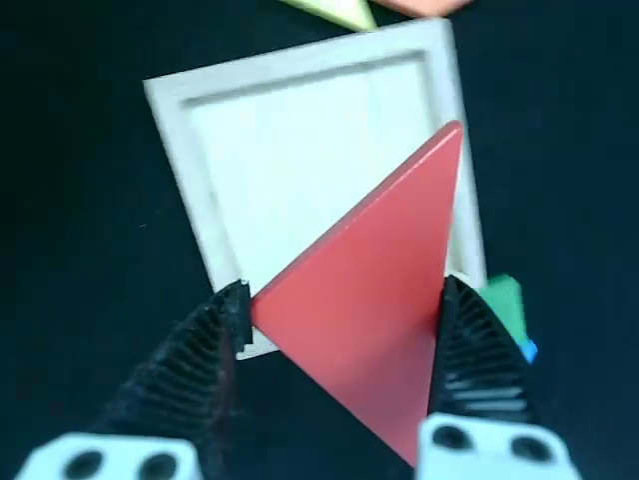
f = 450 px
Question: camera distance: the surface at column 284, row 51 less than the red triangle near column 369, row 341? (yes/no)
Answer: No

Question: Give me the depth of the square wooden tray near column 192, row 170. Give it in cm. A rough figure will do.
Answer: 18 cm

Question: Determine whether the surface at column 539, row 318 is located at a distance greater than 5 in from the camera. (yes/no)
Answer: Yes

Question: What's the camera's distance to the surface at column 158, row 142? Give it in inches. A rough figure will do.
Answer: 7 in

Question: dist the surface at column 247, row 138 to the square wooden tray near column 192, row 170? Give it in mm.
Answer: 26 mm

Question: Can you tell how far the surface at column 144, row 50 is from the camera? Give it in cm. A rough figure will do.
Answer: 17 cm

